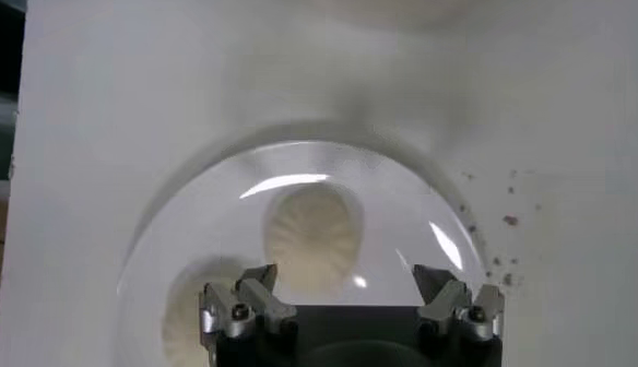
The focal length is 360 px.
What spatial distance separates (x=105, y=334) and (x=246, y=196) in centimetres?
16.8

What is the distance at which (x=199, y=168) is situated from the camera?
0.32 meters

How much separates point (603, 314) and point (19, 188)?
1.786ft

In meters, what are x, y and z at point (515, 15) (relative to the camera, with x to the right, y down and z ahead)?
(0.192, -0.164, 0.343)

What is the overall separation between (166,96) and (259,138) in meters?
0.09

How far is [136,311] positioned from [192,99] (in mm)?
184

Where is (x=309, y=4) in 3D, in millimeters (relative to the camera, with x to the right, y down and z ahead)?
(-8, -165, 332)

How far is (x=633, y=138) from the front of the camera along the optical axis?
1.132 ft

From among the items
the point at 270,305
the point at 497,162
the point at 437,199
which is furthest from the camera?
the point at 497,162

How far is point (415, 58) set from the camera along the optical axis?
0.34 m

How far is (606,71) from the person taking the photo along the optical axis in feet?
1.13

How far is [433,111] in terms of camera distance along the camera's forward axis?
1.097ft

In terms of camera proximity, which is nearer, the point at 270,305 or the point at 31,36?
the point at 270,305

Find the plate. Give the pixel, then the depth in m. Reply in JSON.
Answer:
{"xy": [390, 175], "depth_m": 0.308}

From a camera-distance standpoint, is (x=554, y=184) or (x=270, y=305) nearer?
(x=270, y=305)

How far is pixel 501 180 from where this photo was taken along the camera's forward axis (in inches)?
13.27

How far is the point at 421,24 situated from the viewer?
33.7 centimetres

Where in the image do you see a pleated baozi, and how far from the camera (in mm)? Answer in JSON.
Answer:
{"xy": [314, 236], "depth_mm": 317}

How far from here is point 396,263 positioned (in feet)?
1.05
